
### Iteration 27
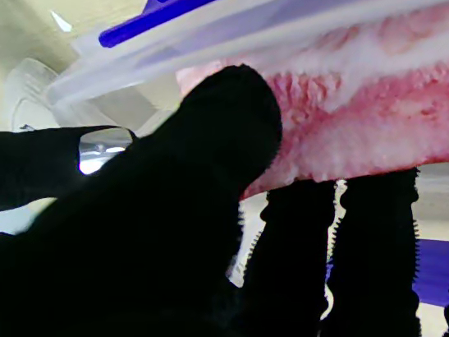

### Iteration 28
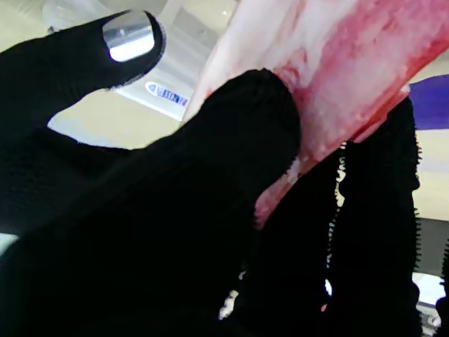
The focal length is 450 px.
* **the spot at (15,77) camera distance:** 16 cm
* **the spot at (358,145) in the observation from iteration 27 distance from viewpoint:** 10 cm
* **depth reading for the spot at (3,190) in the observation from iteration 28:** 18 cm
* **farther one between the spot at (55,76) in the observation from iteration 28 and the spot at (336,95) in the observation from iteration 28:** the spot at (55,76) in the observation from iteration 28
